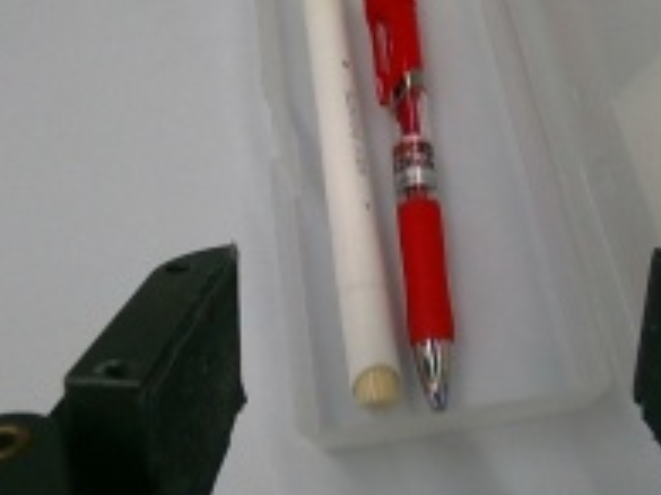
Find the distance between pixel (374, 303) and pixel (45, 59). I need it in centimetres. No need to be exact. 14 centimetres
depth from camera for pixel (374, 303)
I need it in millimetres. 187 millimetres
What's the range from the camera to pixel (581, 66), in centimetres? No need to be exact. 22 centimetres
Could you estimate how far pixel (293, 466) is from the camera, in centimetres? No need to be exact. 18 centimetres
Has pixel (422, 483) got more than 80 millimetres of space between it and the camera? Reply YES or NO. YES
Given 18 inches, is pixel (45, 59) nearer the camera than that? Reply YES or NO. YES
